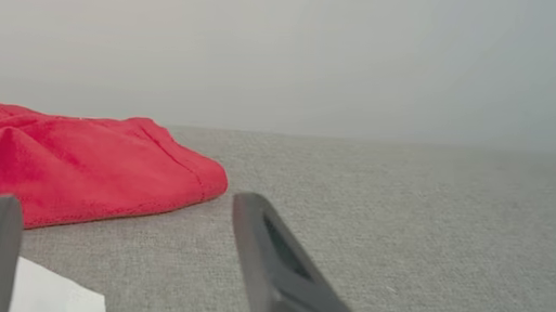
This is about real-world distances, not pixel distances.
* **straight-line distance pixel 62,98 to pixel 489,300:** 42.5 cm
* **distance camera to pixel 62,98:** 53.8 cm
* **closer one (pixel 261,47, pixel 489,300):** pixel 489,300
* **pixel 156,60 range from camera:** 54.5 cm
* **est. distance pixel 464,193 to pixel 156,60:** 31.0 cm
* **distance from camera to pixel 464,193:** 39.7 cm
